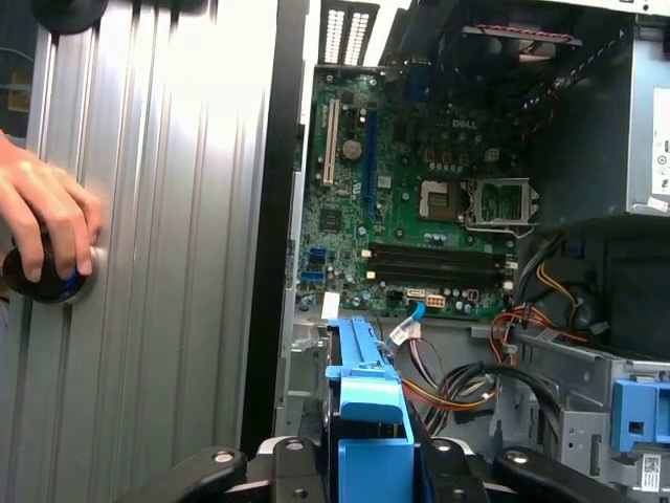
how far between the dark round knob seen at (x=48, y=287) and point (x=551, y=73)
Roughly is fine.
0.50 m
How far off is point (x=551, y=73) from whoever took this picture? Roughly is fine.
0.37 m
What's the distance to the dark round knob seen at (x=48, y=287) from the camera position? Roughly is fine.
0.38 m
